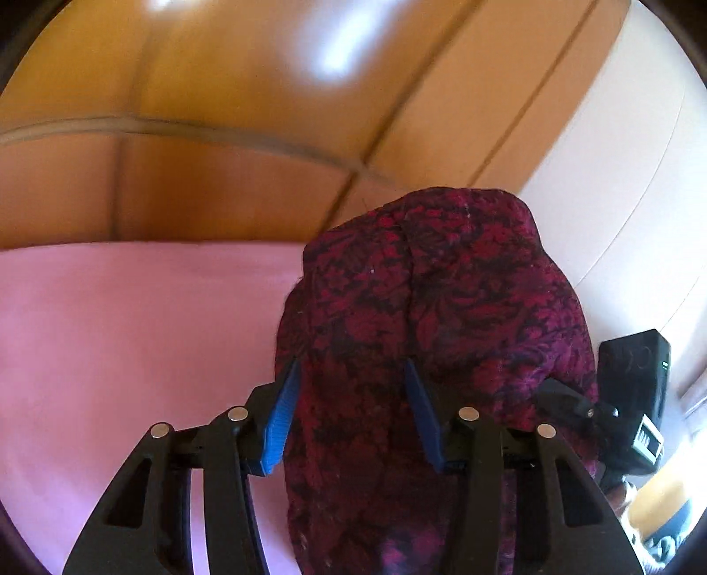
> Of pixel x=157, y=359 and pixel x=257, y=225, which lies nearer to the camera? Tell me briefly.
Pixel x=157, y=359 is nearer the lens.
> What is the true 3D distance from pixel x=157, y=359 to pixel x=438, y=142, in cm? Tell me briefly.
About 58.7 centimeters, straight-line.
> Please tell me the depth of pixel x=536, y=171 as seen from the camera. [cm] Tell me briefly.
The camera is 89.3 centimeters from pixel x=536, y=171.
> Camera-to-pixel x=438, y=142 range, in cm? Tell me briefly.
Its depth is about 48.0 centimeters.
